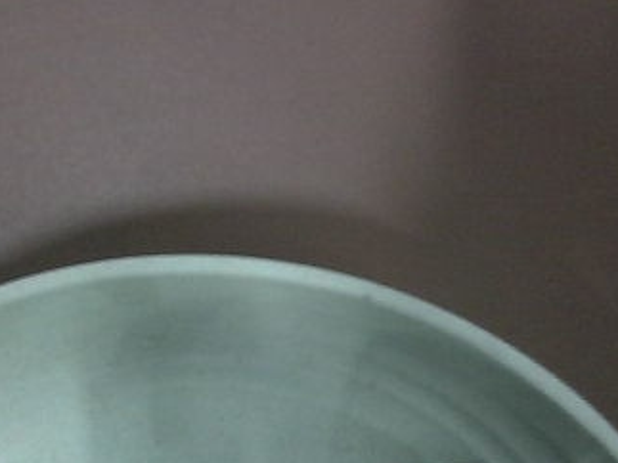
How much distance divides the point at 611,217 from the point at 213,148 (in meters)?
0.08

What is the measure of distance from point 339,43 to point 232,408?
73 millimetres

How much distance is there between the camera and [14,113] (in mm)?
168

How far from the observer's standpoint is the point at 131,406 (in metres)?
0.17

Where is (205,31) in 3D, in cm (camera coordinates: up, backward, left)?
(3.7, -16.6, 1.9)

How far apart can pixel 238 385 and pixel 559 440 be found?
2.40 inches

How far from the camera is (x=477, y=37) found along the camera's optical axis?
0.545ft

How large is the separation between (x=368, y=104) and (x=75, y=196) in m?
0.06

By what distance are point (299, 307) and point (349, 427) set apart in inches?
1.29

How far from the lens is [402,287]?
17.3 centimetres

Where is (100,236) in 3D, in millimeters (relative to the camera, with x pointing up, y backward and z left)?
(-1, -171, 40)

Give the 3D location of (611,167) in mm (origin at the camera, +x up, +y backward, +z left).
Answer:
(12, -170, -57)

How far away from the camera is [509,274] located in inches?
6.79

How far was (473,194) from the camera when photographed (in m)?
0.17

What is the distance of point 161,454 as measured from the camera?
0.572 ft

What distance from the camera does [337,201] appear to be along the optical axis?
0.558ft

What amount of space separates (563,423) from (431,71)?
0.07 metres

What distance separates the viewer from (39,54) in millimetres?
166
